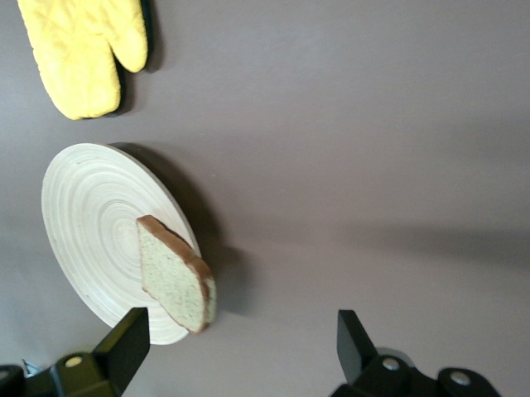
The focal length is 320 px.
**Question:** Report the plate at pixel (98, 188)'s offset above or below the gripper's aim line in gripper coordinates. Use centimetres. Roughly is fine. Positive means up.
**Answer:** 4

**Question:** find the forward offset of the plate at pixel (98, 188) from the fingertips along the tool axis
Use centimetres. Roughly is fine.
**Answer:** 28

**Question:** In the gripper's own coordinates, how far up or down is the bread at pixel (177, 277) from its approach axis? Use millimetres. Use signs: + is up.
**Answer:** -51

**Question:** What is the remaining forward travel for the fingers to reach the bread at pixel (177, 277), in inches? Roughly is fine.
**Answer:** 8

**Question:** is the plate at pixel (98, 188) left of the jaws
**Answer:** Yep

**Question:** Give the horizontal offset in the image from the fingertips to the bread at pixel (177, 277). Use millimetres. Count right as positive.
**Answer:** -89

